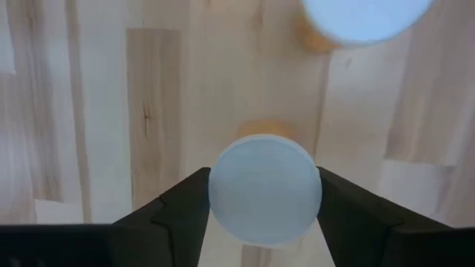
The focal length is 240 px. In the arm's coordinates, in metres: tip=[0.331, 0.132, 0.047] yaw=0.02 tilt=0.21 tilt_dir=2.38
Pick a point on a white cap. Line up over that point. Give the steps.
White cap: pixel (264, 175)
Where the gripper would land: (261, 175)
Gap right in the image: about 0.001 m
Gap up in the image: about 0.006 m
Image right, in the arm's axes = (cos(yaw), sin(yaw)) = (cos(0.02), sin(0.02)) = (1.000, 0.020)
Image up, in the arm's axes = (-sin(yaw), cos(yaw)) = (-0.020, 1.000)
Move = gap right * image right + gap up * image up = 0.001 * (1.000, 0.020) + 0.006 * (-0.020, 1.000) = (0.001, 0.006) m
Goal = tip + move = (0.331, 0.132) + (0.001, 0.006) = (0.332, 0.138) m
Distance to move = sqrt(0.001^2 + 0.006^2) = 0.006 m
Lined up before the move (within 0.02 m)? 0.006 < 0.02, so yes
